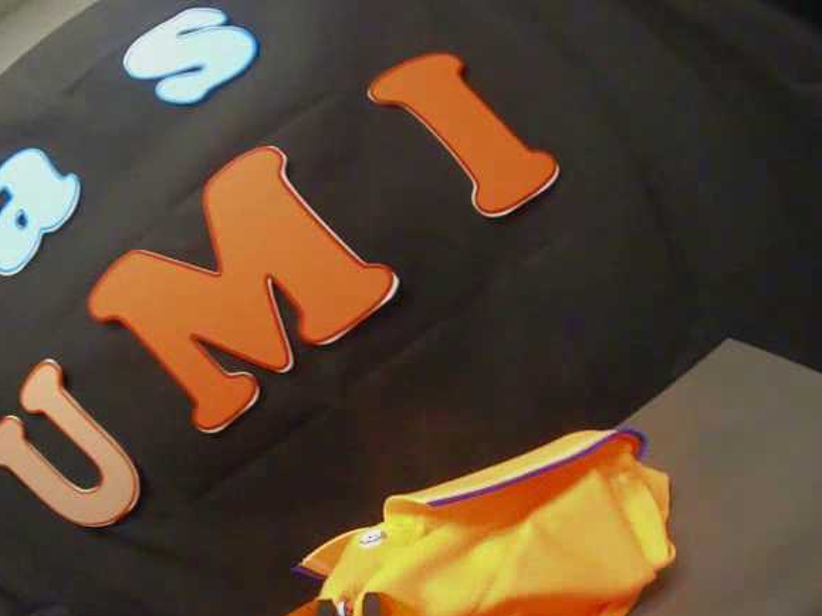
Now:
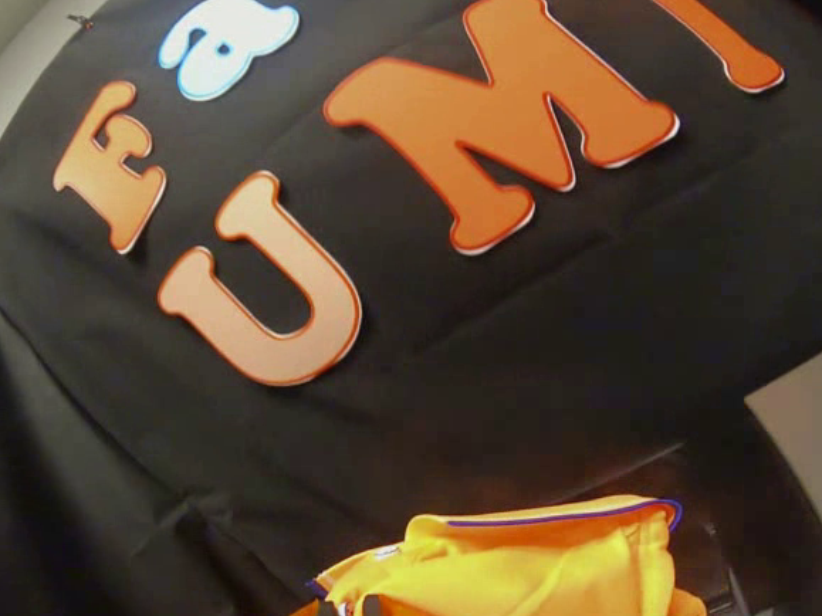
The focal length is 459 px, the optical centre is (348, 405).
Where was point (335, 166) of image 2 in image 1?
[104, 353]
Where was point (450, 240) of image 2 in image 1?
[193, 422]
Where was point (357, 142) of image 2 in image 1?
[115, 334]
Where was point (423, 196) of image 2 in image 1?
[168, 385]
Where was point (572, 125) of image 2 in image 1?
[290, 305]
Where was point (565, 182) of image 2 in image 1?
[284, 364]
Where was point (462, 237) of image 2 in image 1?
[201, 420]
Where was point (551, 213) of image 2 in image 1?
[274, 392]
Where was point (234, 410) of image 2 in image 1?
[60, 541]
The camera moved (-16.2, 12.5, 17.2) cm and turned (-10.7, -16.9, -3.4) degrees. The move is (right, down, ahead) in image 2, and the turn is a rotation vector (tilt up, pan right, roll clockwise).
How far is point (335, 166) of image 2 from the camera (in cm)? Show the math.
Match in image 1: (104, 353)
Lens distortion: too large to triangulate
Depth ≈ 51.8 cm
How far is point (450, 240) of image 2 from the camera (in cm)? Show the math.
Match in image 1: (193, 422)
Lens distortion: too large to triangulate
Depth ≈ 53.6 cm
